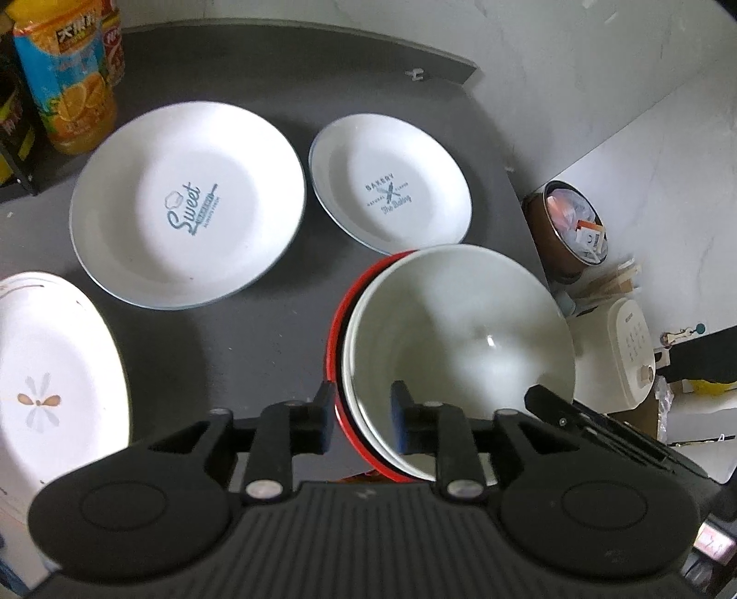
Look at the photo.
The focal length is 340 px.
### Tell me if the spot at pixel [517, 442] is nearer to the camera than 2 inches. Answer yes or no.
no

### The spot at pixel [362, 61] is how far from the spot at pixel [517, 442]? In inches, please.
20.1 inches

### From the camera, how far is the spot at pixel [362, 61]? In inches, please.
15.9 inches

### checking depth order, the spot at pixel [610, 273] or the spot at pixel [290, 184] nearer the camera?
the spot at pixel [290, 184]

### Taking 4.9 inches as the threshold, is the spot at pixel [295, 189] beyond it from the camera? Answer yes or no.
yes

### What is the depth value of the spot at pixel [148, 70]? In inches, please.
11.2 inches

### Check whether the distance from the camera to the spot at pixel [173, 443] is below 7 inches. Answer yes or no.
yes

